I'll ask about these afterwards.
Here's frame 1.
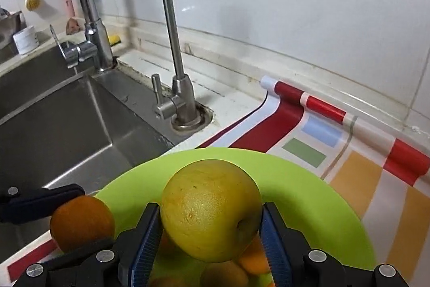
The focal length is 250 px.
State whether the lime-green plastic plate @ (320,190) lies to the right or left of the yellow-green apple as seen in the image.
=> right
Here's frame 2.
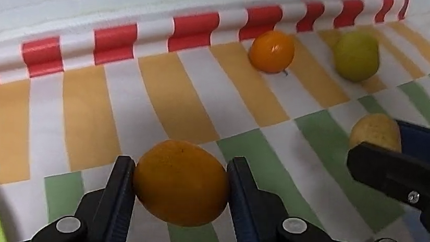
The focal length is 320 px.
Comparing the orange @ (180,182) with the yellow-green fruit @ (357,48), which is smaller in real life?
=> the orange
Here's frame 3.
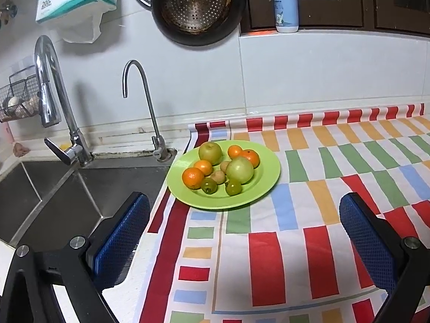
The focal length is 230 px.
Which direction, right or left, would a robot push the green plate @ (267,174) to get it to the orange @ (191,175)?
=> left
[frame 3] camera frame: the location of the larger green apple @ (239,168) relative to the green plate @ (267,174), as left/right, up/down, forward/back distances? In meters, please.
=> 0.050 m to the left / 0.014 m up / 0.024 m back
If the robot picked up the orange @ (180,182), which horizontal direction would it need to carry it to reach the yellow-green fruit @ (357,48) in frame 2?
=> right
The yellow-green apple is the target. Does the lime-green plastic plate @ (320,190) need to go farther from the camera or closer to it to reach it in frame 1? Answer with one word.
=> closer
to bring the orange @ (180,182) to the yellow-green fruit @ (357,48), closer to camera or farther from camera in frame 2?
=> farther
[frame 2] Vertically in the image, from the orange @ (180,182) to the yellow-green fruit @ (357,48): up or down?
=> up
